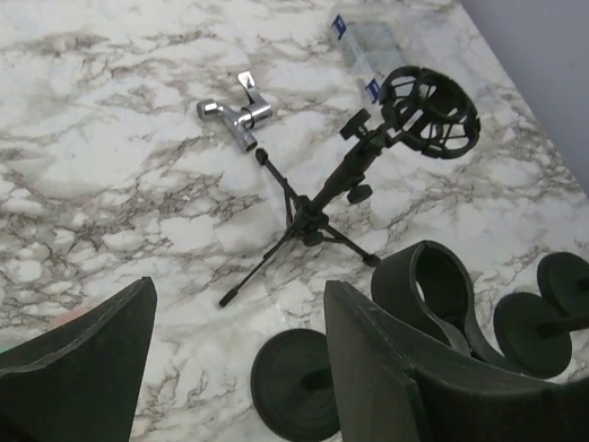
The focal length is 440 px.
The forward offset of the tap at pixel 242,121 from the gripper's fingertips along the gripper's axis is 36.7cm.
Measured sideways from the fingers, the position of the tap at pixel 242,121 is 1.7cm to the left.
